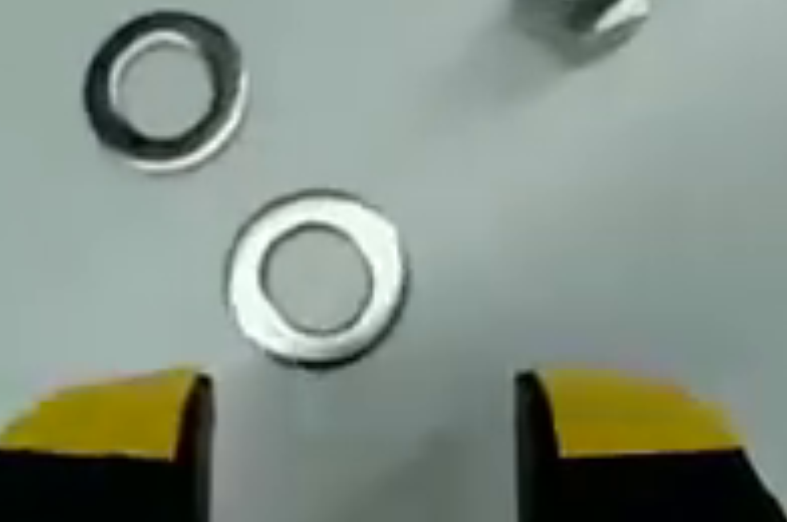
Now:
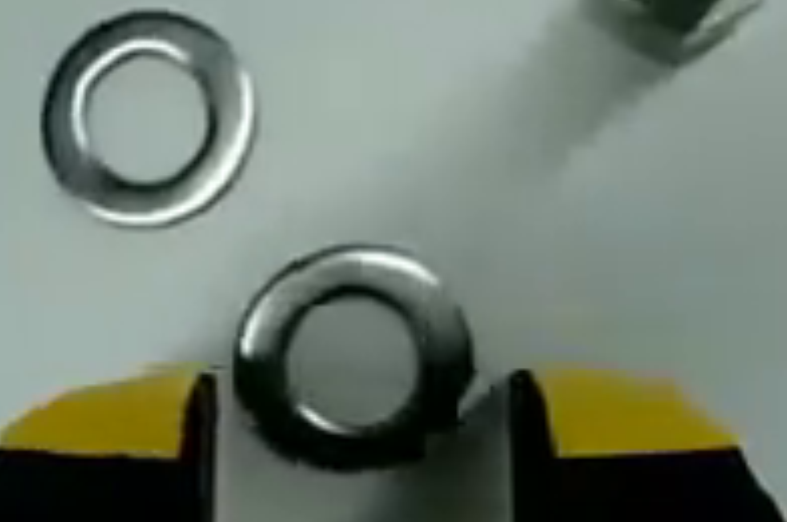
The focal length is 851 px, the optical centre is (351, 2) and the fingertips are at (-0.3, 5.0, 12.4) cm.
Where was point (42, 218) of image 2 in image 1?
[77, 171]
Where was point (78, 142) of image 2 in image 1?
[112, 109]
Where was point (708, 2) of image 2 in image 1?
[600, 9]
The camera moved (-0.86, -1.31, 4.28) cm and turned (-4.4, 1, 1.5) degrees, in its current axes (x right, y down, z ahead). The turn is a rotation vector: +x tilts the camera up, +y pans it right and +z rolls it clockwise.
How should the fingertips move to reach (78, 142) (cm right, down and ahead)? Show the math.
Same point in image 1: (112, 109)
Lens distortion: small
Corrected for the turn = (112, 109) rotated by (4.4, -1, -1.5) degrees = (100, 50)
Disparity in y = 50 - 142 = -92 px
Pixels from centre = 50 - 2 = 48 px
Depth = (focal length × move down - pixels from centre × move ahead) / disparity = (851 × (-1.31) - 48 × 4.28) / (-92) = (-1114.81 - 205.44) / (-92) = -1320.25 / (-92) = 14.4 cm
Right of the camera ≈ -4.8 cm
Down from the camera ≈ 2.5 cm
From the fingertips = (right, down, depth) - fingertips = (-4.8, 2.5, 14.4) - (-0.3, 5.0, 12.4) = (-4.5, -2.5, 2.0) cm
Between the fingers? no
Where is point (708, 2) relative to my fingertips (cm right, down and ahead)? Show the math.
Same point in image 1: (600, 9)
Lens distortion: too large to triangulate
Depth ≈ 13.2 cm
Right of the camera ≈ 5.9 cm
Down from the camera ≈ 0.0 cm
From the fingertips = (right, down, depth) - fingertips = (5.9, 0.0, 13.2) - (-0.3, 5.0, 12.4) = (6.2, -5.0, 0.8) cm
Between the fingers? no
